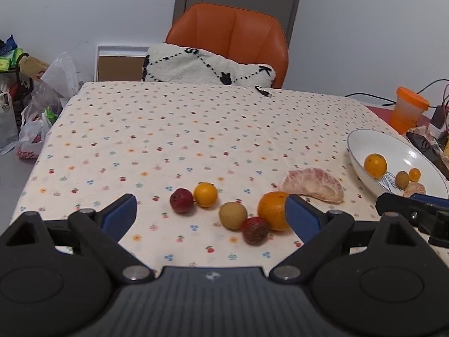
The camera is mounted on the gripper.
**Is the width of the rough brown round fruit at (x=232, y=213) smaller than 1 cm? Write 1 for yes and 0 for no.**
0

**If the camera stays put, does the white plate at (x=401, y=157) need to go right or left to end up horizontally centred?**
left

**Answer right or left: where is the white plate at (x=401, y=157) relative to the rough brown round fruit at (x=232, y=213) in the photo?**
right

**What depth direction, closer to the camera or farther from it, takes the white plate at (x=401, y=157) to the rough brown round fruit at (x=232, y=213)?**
closer

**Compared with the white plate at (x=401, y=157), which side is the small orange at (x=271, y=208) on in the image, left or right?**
left

